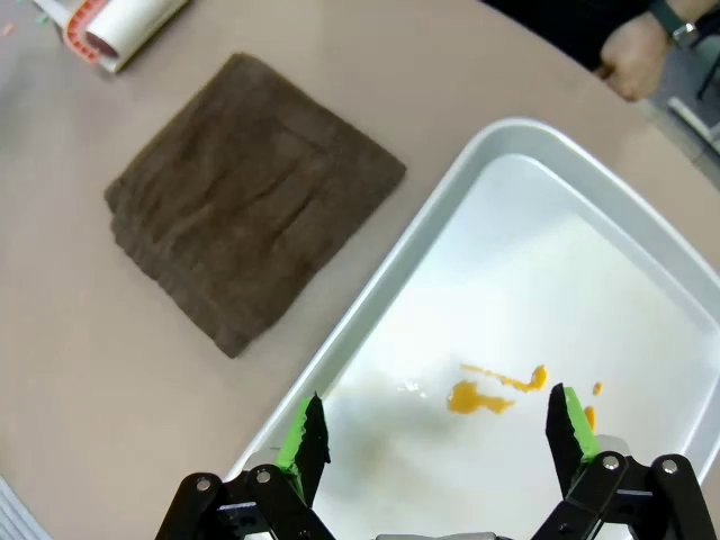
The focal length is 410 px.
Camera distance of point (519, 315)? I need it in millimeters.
Relative to the camera, point (519, 315) sits at a depth of 244 millimeters.
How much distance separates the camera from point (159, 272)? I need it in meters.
Seen from the camera, point (159, 272) lies at a depth of 0.243 meters.
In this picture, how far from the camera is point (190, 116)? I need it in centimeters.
The depth of point (190, 116) is 26.2 centimeters.
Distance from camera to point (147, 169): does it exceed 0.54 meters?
no
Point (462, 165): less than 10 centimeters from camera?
no
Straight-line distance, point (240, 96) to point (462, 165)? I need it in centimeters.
Straight-line distance, point (240, 96) to point (462, 165): 16.1 centimeters.
